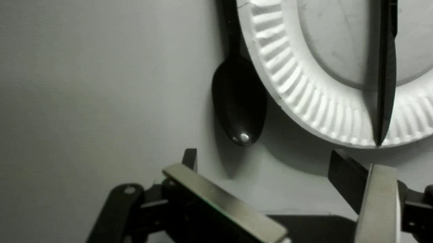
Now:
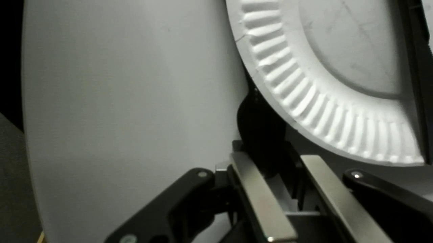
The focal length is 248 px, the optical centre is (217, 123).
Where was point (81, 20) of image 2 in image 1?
out of view
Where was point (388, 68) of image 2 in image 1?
[360, 60]
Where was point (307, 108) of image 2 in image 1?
[292, 87]
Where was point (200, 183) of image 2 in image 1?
on the gripper
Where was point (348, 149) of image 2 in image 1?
[320, 129]
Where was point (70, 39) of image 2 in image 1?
out of view
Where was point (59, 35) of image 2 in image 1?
out of view
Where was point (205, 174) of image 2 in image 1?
on the gripper
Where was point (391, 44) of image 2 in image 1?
[366, 39]
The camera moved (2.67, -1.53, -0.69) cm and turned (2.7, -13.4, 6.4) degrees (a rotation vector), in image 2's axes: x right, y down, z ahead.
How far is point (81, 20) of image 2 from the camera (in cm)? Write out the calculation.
Same point in image 1: out of view, so can't triangulate
Estimated depth ≈ 16.2 cm
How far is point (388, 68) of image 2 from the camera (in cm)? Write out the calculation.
Same point in image 1: (360, 60)
Lens distortion: small
Without the rotation = (360, 60) rotated by (-2.7, 13.4, -6.4) degrees = (439, 40)
Shift in x = 439 - 388 = 51 px
Pixels from centre = 439 - 217 = 222 px
Depth = (focal length * move right - pixels from centre * move ahead) / shift = (248 * 2.67 - 222 * (-0.69)) / 51 = (662.16 - (-153.18)) / 51 = 815.34 / 51 = 16.0 cm
